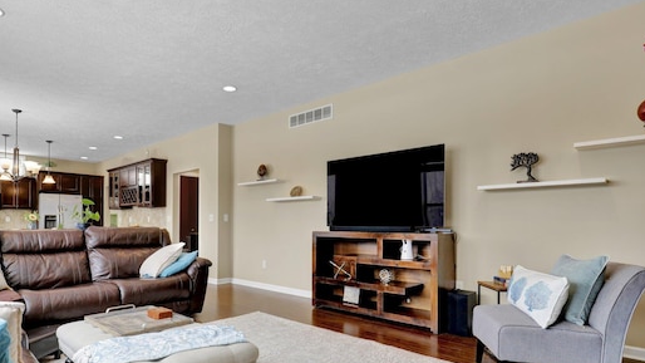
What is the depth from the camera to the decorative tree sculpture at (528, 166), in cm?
330.3
